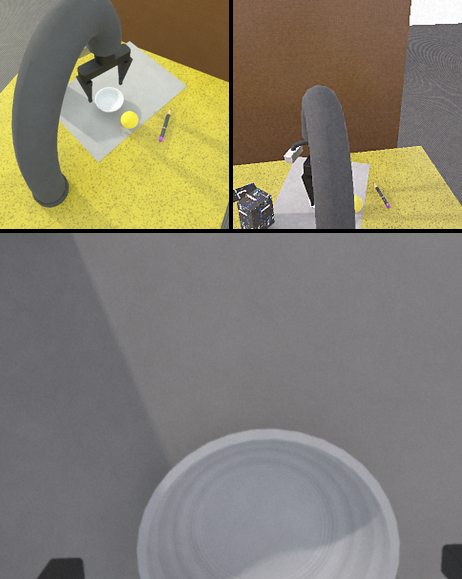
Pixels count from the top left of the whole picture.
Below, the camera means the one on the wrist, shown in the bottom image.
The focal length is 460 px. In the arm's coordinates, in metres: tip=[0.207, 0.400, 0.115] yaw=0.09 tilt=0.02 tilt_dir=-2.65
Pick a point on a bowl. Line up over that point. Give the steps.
Bowl: pixel (268, 530)
Spot straight below the gripper: (250, 499)
Gap right in the picture ≈ 0.007 m
Gap up in the picture ≈ -0.013 m
Picture right, in the arm's axes = (cos(yaw), sin(yaw)) = (cos(0.09), sin(0.09)) = (0.996, 0.090)
Picture up, in the arm's axes = (-sin(yaw), cos(yaw)) = (-0.090, 0.996)
Move = gap right * picture right + gap up * picture up = 0.007 * (0.996, 0.090) + (-0.013) * (-0.090, 0.996) = (0.008, -0.012) m
Target = tip + move = (0.207, 0.400) + (0.008, -0.012) = (0.215, 0.388) m
Distance to move = sqrt(0.008^2 + (-0.012)^2) = 0.014 m
Lined up before moving (within 0.02 m)? 0.014 < 0.02, so yes
